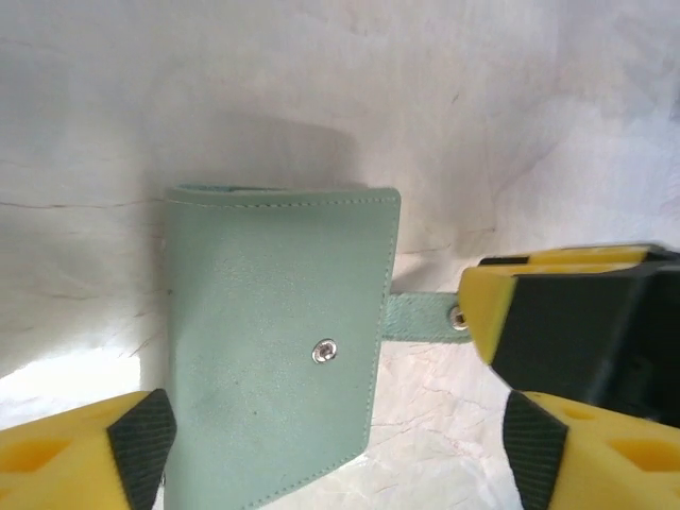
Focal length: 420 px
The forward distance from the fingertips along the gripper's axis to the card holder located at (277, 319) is 1.1 inches.
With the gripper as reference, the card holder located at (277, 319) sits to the left.
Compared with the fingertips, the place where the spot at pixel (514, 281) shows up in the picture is higher.
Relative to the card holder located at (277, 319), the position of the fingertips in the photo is lower.
